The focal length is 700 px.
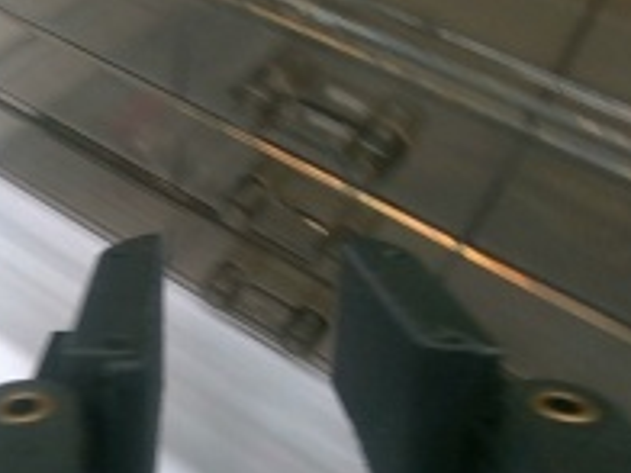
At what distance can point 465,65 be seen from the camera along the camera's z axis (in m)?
0.131

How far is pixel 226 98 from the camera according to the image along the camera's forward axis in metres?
0.155

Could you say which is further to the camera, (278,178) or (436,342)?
(278,178)

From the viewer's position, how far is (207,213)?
18.4cm

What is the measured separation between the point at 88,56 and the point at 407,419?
0.425 ft

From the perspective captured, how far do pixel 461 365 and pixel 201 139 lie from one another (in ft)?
0.360

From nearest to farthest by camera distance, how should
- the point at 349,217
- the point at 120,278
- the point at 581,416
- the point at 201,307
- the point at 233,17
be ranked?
the point at 581,416 < the point at 120,278 < the point at 233,17 < the point at 349,217 < the point at 201,307

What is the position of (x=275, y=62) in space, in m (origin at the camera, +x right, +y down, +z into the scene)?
(-0.009, -0.035, 0.143)

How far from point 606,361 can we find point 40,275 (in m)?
0.149

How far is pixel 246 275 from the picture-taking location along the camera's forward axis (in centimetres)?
19.2

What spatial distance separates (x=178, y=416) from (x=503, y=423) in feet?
0.430

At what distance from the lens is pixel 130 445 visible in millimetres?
70

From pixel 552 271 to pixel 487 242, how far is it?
0.013 meters

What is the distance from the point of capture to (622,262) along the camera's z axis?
14.2cm

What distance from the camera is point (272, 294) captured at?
0.631ft

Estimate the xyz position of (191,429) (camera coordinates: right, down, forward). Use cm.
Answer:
(-3.3, 5.2, 18.3)

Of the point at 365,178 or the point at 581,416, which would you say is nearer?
the point at 581,416

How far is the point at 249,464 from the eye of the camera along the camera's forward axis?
0.181 m

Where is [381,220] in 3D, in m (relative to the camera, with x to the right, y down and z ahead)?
(0.013, -0.003, 0.158)

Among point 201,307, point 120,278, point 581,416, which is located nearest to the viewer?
point 581,416

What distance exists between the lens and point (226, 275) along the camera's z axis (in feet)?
0.646

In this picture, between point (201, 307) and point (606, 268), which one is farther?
point (201, 307)
